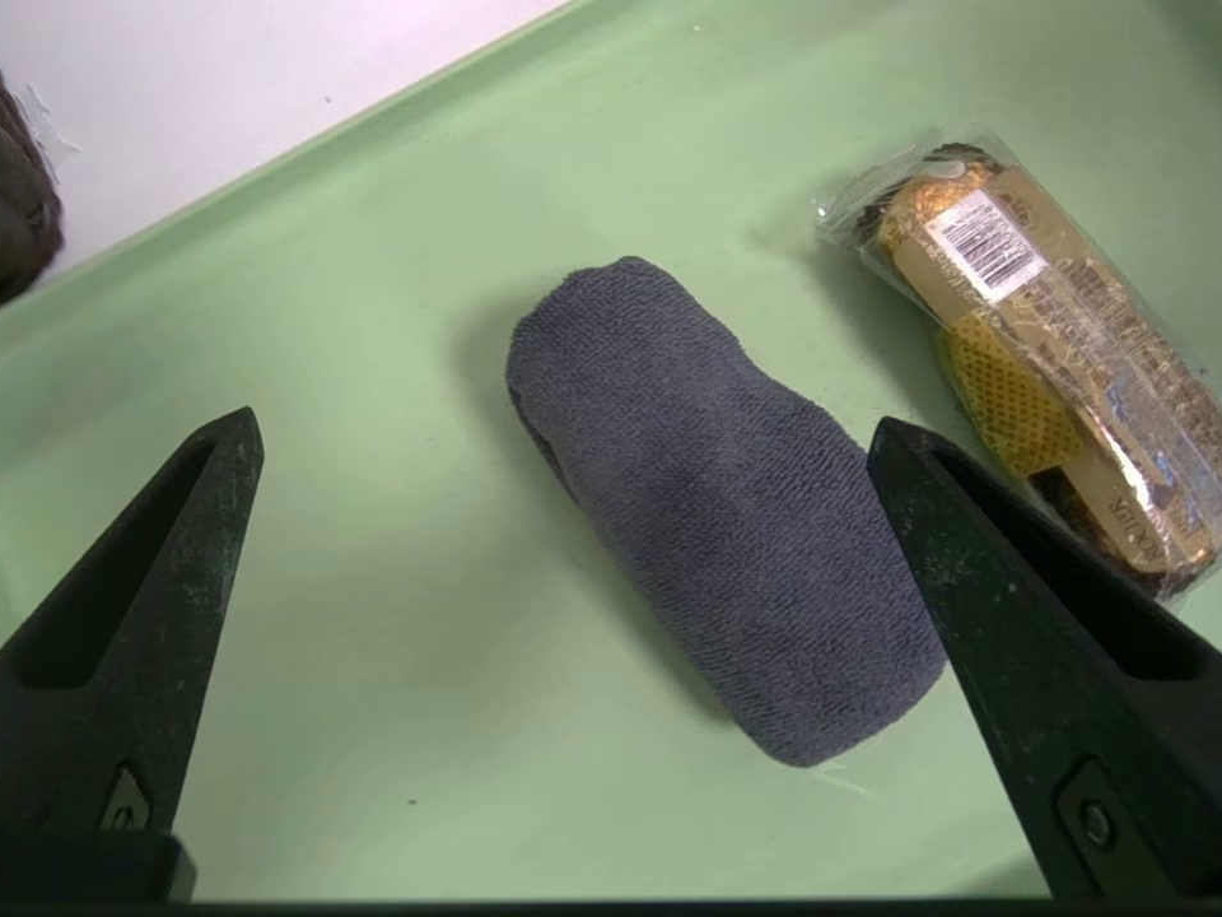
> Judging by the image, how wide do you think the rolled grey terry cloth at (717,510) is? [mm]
60 mm.
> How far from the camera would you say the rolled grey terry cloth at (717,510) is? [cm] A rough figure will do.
18 cm.
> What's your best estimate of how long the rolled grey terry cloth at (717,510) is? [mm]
120 mm.
